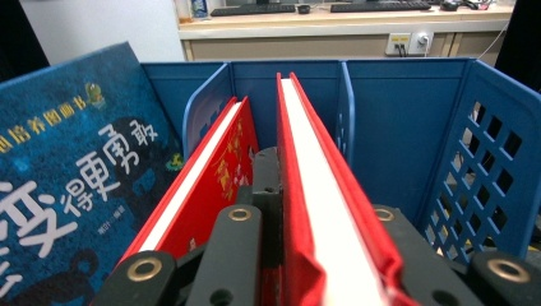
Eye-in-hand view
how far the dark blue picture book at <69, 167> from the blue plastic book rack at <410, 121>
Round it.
22 centimeters
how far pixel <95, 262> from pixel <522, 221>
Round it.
22 centimeters
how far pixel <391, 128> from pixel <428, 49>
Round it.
117 centimeters
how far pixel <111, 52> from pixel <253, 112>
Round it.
11 centimeters
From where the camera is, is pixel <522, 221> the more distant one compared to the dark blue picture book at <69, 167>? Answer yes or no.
no
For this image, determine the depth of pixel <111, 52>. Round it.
19 centimeters
